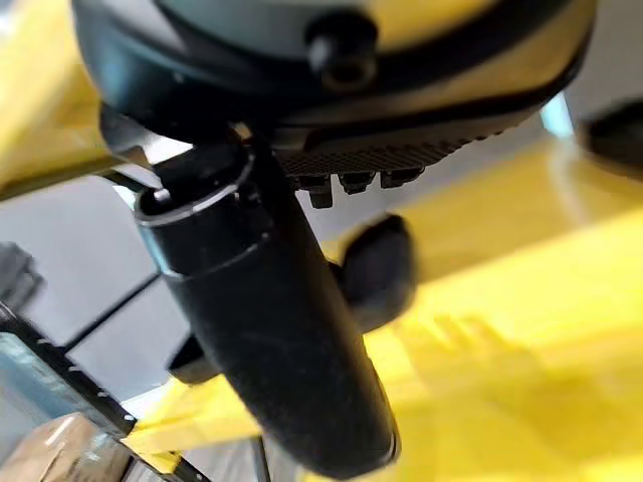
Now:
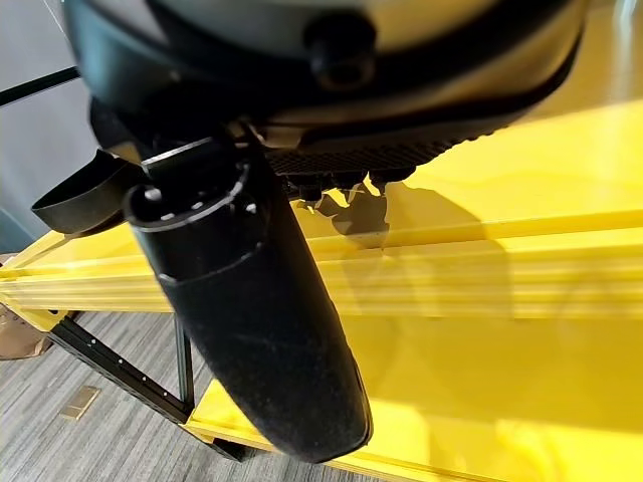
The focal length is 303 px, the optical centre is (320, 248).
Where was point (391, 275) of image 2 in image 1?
[461, 388]
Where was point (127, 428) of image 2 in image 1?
out of view
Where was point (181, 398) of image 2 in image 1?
out of view
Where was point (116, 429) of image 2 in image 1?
out of view
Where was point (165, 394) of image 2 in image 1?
out of view
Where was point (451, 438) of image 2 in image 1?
out of view
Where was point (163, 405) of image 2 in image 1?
out of view
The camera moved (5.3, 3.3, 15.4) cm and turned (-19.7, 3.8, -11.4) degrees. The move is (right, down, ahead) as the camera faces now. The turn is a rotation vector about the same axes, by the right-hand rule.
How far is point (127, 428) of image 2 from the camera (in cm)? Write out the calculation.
In image 1: out of view, so can't triangulate
Depth ≈ 92.4 cm
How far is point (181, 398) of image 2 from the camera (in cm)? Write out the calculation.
In image 1: out of view, so can't triangulate
Depth ≈ 64.3 cm
